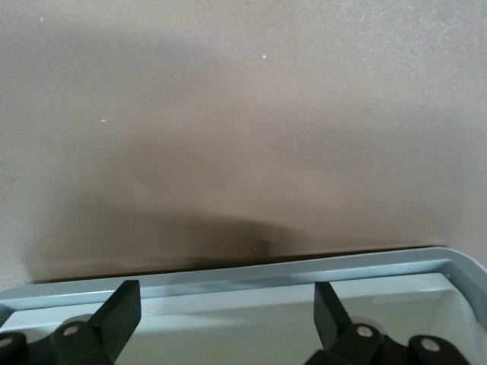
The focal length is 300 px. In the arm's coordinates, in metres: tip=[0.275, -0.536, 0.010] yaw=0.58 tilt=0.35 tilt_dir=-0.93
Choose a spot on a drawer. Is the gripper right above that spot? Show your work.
Drawer: pixel (251, 276)
Spot straight below the gripper: (227, 284)
Offset right in the picture ≈ 0.014 m
Offset up in the picture ≈ 0.004 m
Picture right, in the arm's axes = (cos(yaw), sin(yaw)) = (cos(0.58), sin(0.58)) = (0.836, 0.548)
Picture up, in the arm's axes = (-sin(yaw), cos(yaw)) = (-0.548, 0.836)
Move = offset right × picture right + offset up × picture up = 0.014 × (0.836, 0.548) + 0.004 × (-0.548, 0.836) = (0.010, 0.011) m
Target = tip + move = (0.275, -0.536) + (0.010, 0.011) = (0.285, -0.525) m
Distance to move = √(0.010² + 0.011²) = 0.015 m
Lined up (within 0.02 m)? 0.015 < 0.02, so yes
